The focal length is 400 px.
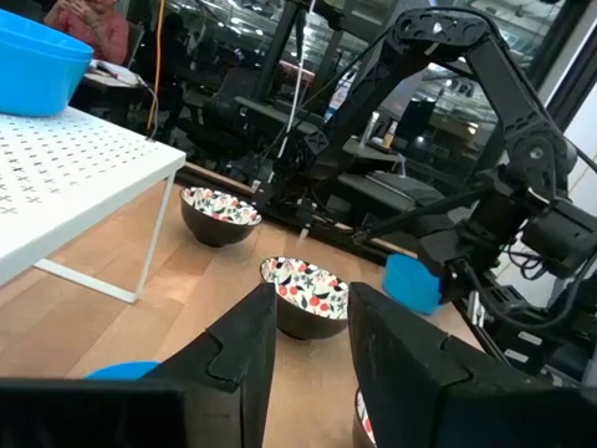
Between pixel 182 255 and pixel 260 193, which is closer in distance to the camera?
pixel 182 255

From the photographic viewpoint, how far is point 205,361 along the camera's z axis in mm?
62

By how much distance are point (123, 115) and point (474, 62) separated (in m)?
2.09

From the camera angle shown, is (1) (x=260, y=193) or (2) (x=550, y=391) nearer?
(2) (x=550, y=391)

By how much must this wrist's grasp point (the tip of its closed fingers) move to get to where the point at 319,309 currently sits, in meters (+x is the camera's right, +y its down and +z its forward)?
(0.022, 0.082, 0.375)

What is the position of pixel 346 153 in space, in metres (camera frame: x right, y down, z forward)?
(0.084, -0.125, 0.731)

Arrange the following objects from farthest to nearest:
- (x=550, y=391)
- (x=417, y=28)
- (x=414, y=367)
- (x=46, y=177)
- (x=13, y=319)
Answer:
(x=417, y=28)
(x=13, y=319)
(x=46, y=177)
(x=414, y=367)
(x=550, y=391)

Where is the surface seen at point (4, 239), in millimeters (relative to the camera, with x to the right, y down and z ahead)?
(-105, 6, 134)

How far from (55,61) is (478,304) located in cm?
73.1

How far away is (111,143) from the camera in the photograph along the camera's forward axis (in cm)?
28.6

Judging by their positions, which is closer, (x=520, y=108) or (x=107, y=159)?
(x=107, y=159)

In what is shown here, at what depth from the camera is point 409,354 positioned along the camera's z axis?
0.07 meters

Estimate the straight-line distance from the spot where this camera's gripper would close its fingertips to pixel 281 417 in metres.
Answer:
0.26

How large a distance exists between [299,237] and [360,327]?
0.66 meters

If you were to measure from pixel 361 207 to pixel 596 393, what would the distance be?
113.7 centimetres

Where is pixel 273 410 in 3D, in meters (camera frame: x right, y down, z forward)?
(-0.022, 0.154, 0.330)

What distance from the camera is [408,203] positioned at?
119.7 cm

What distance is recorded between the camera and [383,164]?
4.824ft

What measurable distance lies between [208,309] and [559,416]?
0.41m

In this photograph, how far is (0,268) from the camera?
0.417ft

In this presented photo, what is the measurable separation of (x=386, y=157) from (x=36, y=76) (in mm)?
1358

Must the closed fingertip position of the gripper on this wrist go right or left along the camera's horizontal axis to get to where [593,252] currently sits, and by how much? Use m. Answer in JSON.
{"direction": "right", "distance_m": 0.320}

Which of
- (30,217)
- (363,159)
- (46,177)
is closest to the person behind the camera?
(30,217)

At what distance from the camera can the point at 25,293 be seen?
0.33 meters

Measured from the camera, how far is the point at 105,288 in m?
0.38

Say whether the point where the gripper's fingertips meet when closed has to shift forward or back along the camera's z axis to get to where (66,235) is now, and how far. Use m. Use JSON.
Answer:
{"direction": "forward", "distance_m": 0.058}

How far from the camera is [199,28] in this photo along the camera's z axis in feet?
9.66
